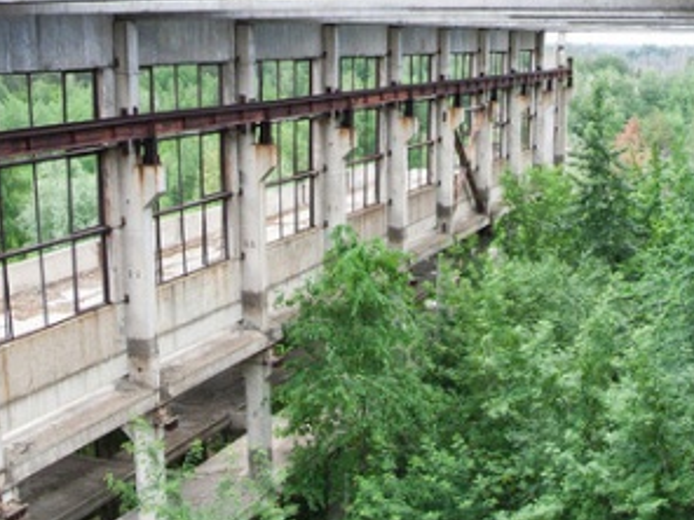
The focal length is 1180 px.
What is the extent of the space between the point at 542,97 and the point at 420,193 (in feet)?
49.3

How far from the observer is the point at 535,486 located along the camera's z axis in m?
16.3

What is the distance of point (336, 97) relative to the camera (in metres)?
21.7

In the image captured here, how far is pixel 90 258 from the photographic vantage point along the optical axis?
2465cm

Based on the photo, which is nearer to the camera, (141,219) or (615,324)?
(141,219)

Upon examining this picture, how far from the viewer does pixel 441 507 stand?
54.8ft

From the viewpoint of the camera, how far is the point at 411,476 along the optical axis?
56.2 ft

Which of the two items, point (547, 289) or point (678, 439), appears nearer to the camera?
point (678, 439)

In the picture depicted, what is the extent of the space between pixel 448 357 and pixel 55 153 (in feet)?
32.6

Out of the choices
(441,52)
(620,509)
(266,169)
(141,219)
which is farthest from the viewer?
(441,52)

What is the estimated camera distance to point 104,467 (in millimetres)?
21832

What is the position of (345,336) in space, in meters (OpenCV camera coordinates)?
(-0.02, 1.19, 18.35)

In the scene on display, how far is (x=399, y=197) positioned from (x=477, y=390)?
789 cm

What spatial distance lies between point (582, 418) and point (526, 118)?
87.4ft

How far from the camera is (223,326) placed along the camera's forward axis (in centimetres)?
1983

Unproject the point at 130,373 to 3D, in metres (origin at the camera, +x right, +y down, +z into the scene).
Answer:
(-3.18, 1.67, 17.28)

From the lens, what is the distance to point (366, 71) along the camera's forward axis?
29.8 meters

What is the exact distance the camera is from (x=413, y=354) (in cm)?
2069

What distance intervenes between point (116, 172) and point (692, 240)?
934 centimetres

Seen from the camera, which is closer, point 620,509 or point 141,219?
point 620,509

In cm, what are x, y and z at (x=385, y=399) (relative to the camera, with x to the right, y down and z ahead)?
(60, 215, 1799)

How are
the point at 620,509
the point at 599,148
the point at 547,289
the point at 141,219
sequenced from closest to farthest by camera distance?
the point at 620,509 < the point at 141,219 < the point at 547,289 < the point at 599,148

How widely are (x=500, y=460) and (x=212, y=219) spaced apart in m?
15.2
